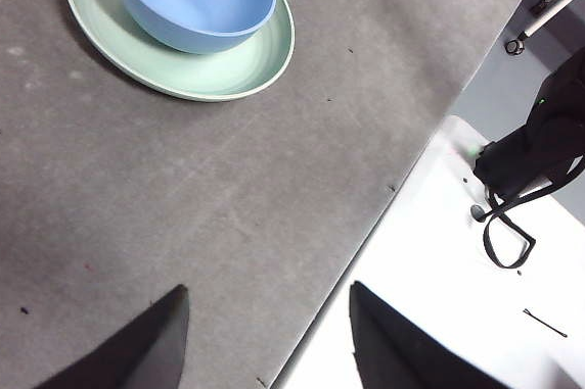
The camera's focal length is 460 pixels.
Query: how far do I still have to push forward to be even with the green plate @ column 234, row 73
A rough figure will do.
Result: 0.33 m ahead.
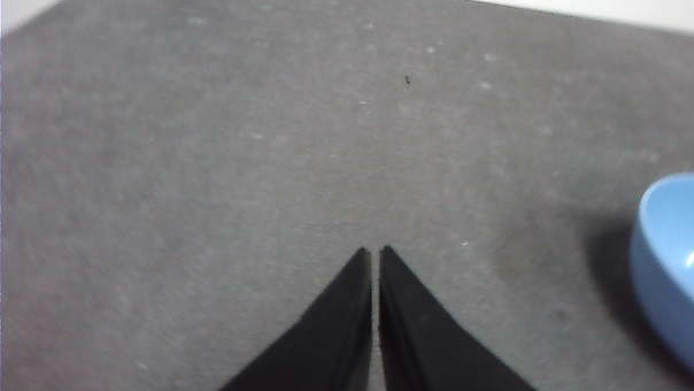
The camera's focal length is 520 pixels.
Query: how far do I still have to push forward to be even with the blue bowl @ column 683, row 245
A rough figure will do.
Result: 0.16 m ahead.
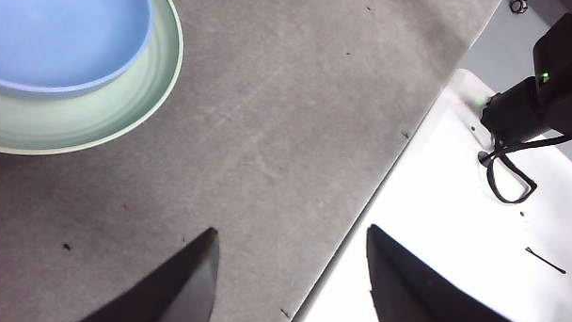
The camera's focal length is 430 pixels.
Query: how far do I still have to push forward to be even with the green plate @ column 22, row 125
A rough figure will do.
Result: 0.16 m ahead.
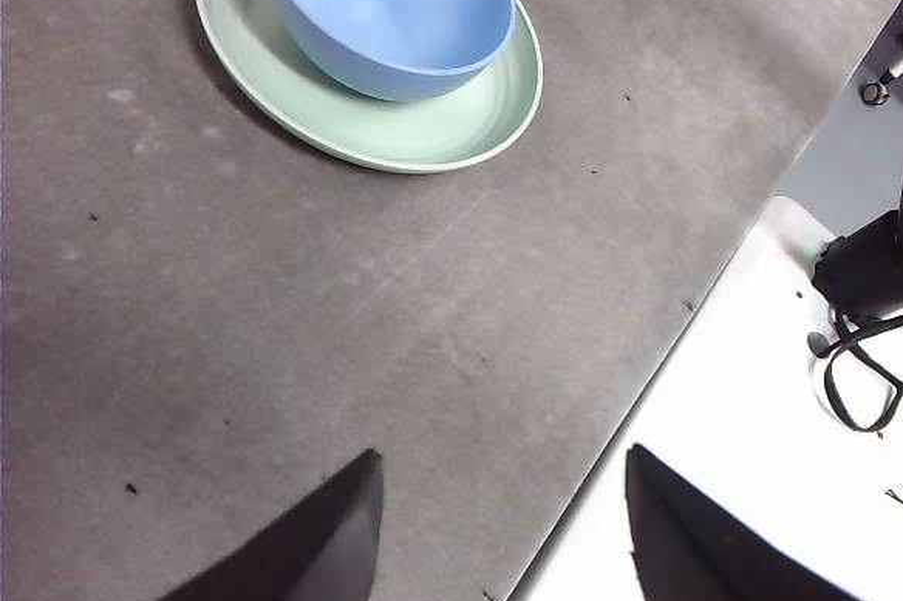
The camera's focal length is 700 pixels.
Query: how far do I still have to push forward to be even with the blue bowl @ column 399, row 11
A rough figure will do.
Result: 0.37 m ahead.
